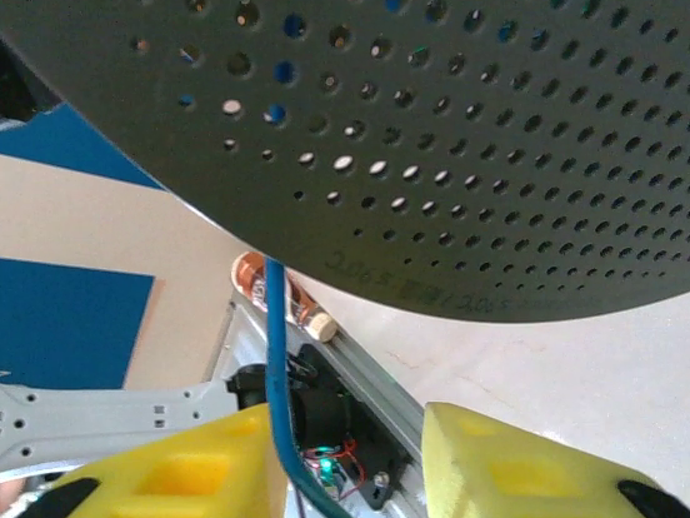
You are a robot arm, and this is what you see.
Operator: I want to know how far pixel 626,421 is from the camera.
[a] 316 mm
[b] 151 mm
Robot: [a] 316 mm
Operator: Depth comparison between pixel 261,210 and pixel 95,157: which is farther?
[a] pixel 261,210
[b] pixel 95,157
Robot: [b] pixel 95,157
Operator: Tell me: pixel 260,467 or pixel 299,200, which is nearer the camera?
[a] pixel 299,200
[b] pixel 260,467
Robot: [b] pixel 260,467
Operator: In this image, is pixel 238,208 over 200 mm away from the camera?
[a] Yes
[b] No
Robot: [b] No
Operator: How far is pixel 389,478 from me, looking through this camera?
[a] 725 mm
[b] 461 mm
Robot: [b] 461 mm
